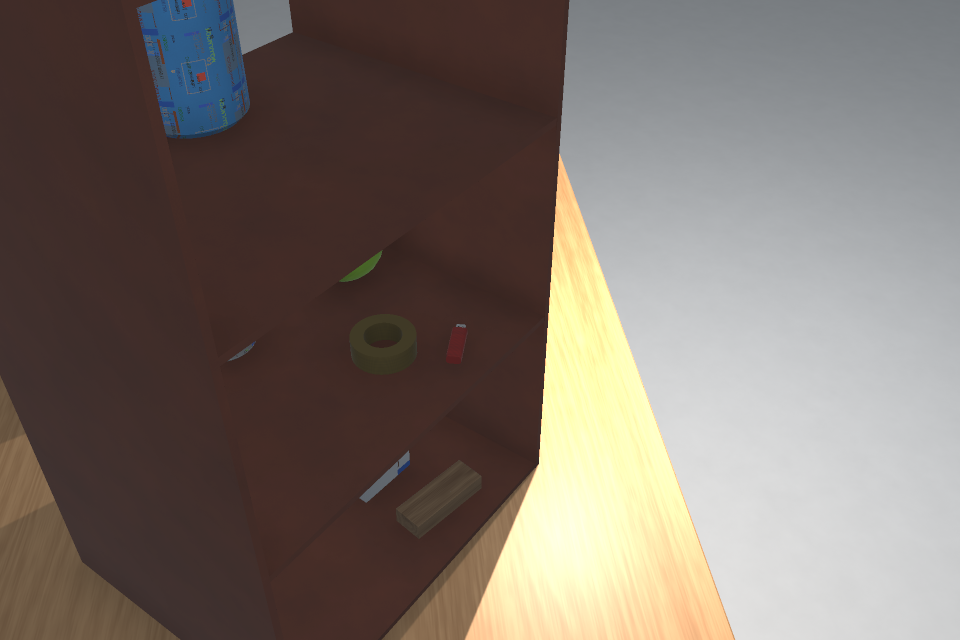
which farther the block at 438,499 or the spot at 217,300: The block at 438,499
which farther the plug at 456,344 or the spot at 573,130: The spot at 573,130
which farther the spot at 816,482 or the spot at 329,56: The spot at 816,482
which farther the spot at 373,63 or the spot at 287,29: The spot at 287,29
